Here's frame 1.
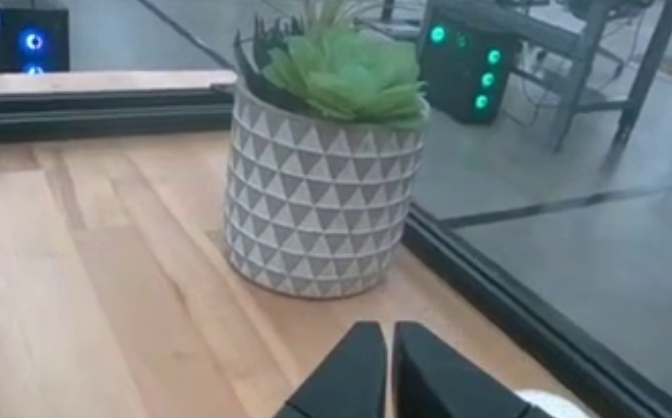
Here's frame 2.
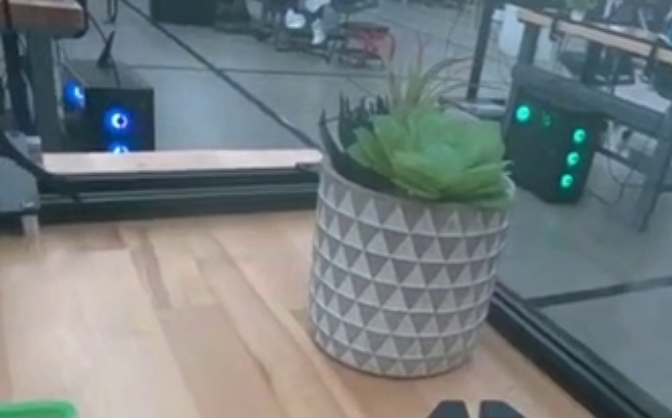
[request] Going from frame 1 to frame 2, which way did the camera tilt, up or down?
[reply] up
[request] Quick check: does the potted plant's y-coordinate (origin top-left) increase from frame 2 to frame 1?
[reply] no
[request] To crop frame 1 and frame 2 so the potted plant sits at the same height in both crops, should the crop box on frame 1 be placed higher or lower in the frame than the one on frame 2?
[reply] higher
